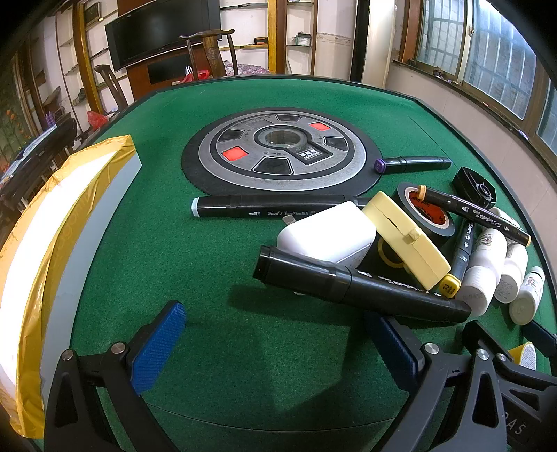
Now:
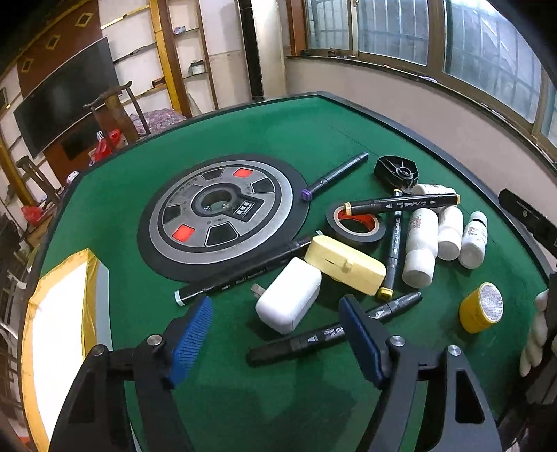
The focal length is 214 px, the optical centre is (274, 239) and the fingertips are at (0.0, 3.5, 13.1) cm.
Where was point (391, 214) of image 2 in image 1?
[463, 219]
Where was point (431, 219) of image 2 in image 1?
[501, 245]
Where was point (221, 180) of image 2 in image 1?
[295, 125]
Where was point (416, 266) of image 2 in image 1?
[477, 284]
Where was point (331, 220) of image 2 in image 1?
[402, 194]
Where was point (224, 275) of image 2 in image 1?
[258, 200]
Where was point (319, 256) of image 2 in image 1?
[381, 212]
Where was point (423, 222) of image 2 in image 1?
[494, 242]
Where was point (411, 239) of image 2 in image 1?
[477, 255]
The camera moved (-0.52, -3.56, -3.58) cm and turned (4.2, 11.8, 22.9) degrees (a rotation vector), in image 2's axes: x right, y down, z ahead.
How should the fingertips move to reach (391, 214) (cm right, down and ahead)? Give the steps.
Match in image 1: (463, 219)
Lens distortion: too large to triangulate
Depth by eye ≈ 21.1 cm
Right of the camera ≈ 13.0 cm
Down from the camera ≈ -2.9 cm
From the fingertips = (right, down, depth) - fingertips = (13.0, -2.9, 21.1) - (0.0, 3.5, 13.1) = (13.0, -6.4, 8.0) cm
Between the fingers? no
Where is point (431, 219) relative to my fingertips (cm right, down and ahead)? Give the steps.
Match in image 1: (501, 245)
Lens distortion: too large to triangulate
Depth by eye ≈ 17.0 cm
Right of the camera ≈ 15.5 cm
Down from the camera ≈ -2.0 cm
From the fingertips = (right, down, depth) - fingertips = (15.5, -2.0, 17.0) - (0.0, 3.5, 13.1) = (15.5, -5.5, 3.9) cm
Between the fingers? no
